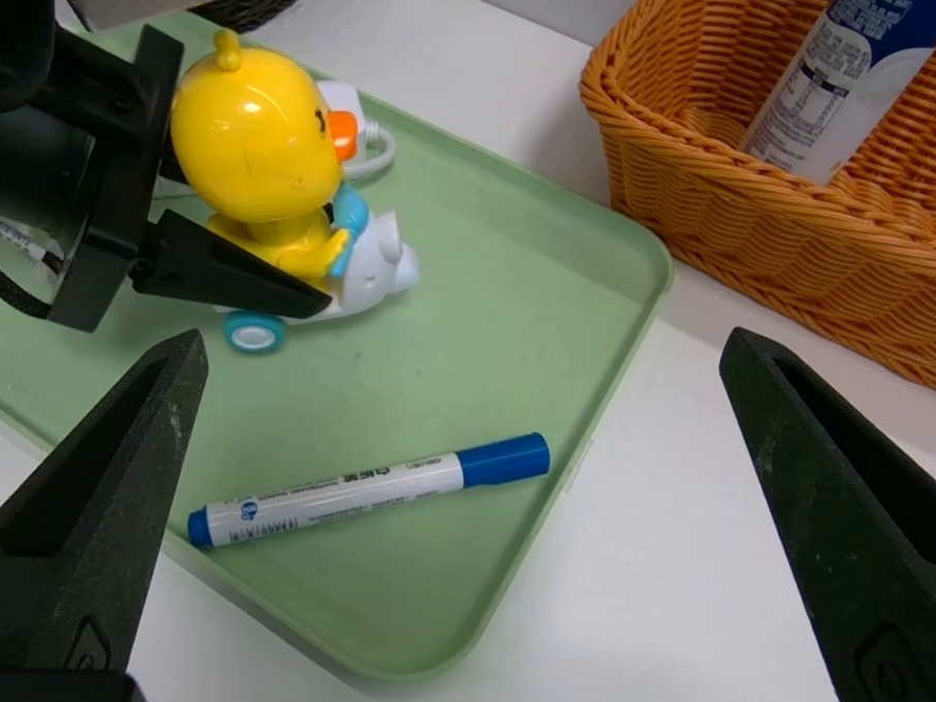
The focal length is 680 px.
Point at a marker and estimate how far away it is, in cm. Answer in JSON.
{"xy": [366, 487], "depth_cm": 26.3}
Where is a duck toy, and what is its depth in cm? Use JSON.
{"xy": [268, 172], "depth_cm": 22.1}
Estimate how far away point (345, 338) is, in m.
0.320
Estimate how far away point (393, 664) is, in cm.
24.4
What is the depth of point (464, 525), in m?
0.274
